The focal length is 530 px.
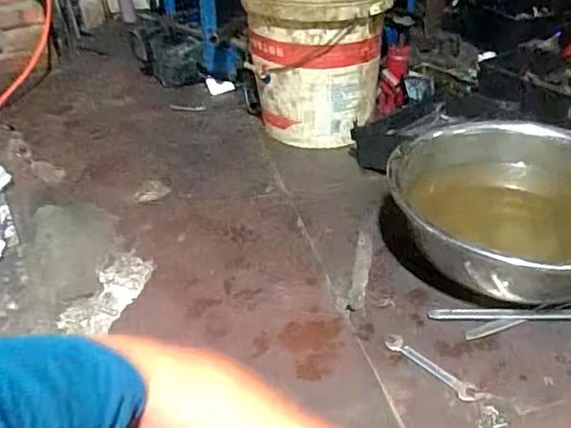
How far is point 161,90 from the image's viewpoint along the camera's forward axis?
147.9 centimetres

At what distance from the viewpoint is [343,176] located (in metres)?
1.086

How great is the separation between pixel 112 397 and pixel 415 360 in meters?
0.480

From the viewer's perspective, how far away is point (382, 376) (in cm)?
66.3

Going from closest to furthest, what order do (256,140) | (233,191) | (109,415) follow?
(109,415)
(233,191)
(256,140)

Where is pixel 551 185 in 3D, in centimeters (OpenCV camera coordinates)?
(49.0, -5.2, 93.0)

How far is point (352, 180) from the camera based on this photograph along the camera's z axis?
3.493 ft

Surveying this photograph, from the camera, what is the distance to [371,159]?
1122 millimetres

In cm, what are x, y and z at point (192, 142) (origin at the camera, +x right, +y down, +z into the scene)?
(-20.5, -15.9, 125.1)

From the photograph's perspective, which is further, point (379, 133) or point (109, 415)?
point (379, 133)

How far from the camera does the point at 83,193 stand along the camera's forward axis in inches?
43.77

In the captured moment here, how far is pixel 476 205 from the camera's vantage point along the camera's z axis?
91.2cm

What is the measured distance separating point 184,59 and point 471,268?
1.025 m

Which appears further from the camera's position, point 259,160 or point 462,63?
point 462,63

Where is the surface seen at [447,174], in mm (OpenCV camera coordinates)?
(307, -74, 975)

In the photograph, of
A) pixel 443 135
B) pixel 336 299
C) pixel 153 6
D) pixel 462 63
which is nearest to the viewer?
pixel 336 299

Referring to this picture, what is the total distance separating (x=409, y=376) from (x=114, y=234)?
558mm

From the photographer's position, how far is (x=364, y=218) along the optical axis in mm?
938

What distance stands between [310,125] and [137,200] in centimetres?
38.7

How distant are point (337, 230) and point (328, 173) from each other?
213 mm

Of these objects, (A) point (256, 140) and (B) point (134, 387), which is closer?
(B) point (134, 387)

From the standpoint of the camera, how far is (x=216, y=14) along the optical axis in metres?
1.760

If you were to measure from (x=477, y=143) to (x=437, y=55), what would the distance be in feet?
2.490
